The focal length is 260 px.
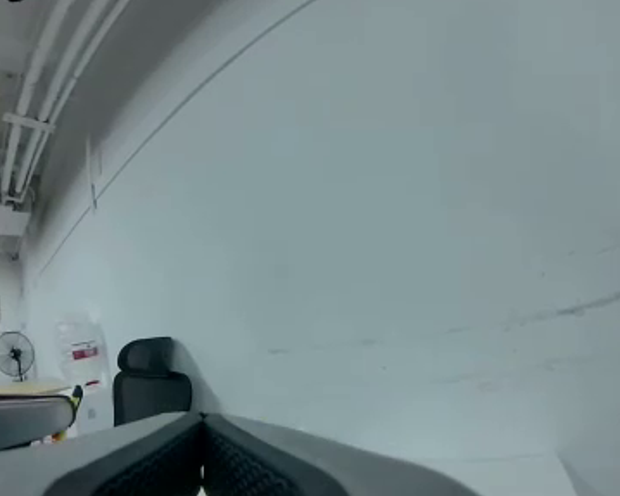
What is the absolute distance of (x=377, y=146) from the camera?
0.707 m

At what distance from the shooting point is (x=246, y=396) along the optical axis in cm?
77.0

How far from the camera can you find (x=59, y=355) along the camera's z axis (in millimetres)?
1041

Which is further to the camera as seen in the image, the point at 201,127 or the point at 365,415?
the point at 201,127

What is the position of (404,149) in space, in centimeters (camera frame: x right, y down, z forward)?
(24.3, -24.2, 67.8)

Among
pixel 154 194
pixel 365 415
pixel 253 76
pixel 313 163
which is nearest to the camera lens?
pixel 365 415

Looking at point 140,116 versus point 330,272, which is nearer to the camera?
point 330,272

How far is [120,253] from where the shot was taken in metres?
1.206

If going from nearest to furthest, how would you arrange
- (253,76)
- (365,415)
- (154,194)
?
(365,415) → (253,76) → (154,194)

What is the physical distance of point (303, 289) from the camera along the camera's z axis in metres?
0.746

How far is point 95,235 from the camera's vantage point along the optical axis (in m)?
1.384

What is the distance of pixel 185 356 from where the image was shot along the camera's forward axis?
907mm

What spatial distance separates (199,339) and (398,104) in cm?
98.5

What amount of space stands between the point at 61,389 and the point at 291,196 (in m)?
2.493

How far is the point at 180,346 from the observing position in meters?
0.923

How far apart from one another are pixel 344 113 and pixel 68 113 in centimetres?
311.1

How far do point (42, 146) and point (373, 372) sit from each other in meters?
2.632

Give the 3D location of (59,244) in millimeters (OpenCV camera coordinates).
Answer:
(-2387, -131, 1781)

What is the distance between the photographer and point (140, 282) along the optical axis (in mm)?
1090

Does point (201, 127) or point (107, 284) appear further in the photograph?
point (107, 284)

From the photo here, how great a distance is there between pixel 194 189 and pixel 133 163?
60.5cm

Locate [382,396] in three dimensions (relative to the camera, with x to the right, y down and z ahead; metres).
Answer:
(0.202, 0.356, 0.622)

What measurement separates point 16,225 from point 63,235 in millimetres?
1594
